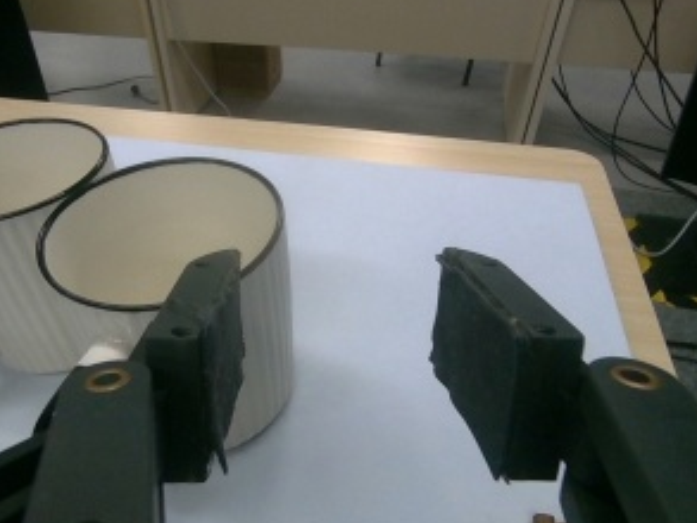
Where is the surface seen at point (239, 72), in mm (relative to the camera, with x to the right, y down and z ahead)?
(-444, -763, 2041)

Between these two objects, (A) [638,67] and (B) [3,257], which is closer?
(B) [3,257]

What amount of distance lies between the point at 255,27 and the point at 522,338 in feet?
5.60

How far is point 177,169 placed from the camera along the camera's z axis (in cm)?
20.9

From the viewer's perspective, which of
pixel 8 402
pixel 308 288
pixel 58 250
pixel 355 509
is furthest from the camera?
pixel 308 288

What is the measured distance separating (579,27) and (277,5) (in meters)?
0.84

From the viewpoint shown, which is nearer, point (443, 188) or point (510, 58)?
point (443, 188)

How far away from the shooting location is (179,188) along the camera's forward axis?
212 millimetres

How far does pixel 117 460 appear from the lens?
53mm

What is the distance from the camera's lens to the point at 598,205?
400mm

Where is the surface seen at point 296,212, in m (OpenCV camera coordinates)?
(-0.036, -0.033, 0.348)

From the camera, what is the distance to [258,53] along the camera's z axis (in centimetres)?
199.0

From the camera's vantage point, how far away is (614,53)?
1461 mm

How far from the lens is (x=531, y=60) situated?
1532mm

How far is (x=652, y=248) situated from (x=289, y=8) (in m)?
1.21

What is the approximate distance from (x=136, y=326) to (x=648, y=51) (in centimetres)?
161.4

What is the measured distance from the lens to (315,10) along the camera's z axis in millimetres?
1517

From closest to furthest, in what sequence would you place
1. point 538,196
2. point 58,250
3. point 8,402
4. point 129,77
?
point 58,250 → point 8,402 → point 538,196 → point 129,77

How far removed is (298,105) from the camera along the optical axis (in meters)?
2.05

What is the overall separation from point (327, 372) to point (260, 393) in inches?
2.13

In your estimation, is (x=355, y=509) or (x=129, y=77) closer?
(x=355, y=509)

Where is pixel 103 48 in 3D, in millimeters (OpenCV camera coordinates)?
(-1243, -1082, 2488)

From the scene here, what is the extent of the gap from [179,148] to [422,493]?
321 millimetres
